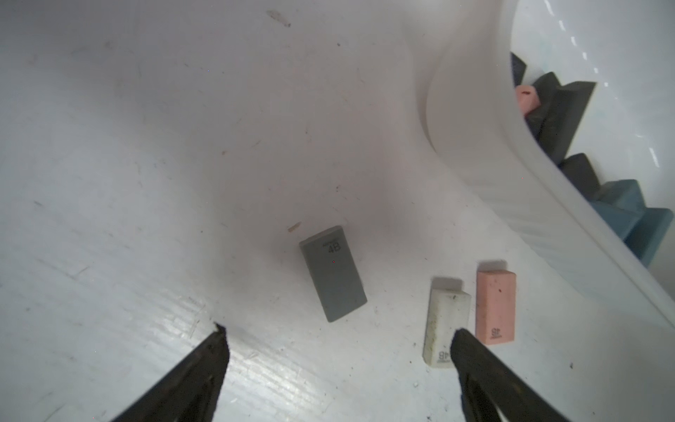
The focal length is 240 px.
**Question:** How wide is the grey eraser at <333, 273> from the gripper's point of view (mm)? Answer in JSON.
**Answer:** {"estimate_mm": 25}

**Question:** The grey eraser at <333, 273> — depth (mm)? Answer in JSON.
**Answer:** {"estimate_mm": 129}

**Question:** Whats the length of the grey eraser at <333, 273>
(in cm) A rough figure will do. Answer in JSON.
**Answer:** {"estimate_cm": 5}

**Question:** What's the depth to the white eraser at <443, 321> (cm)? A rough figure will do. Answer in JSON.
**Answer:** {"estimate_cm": 15}

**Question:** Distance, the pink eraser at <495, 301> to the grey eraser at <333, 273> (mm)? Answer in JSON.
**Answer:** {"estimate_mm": 115}

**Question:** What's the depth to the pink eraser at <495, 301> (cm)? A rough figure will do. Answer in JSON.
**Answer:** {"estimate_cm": 16}

